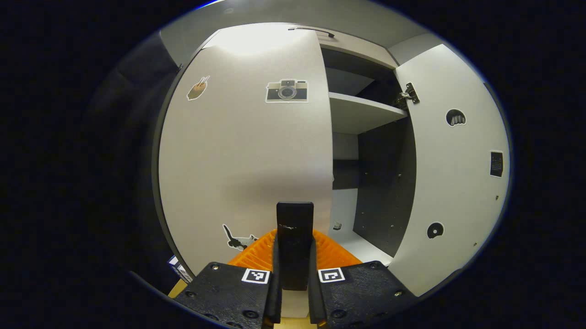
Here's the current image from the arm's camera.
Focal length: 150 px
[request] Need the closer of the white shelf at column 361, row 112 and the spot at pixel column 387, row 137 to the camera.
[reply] white shelf at column 361, row 112
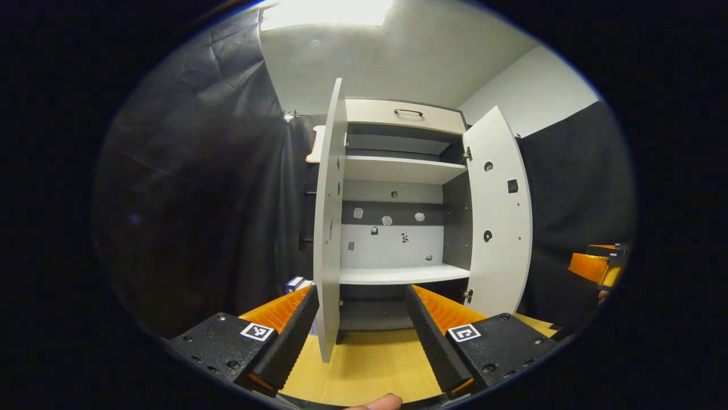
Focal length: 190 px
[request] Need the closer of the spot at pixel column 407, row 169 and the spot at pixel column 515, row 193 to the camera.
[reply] spot at pixel column 515, row 193
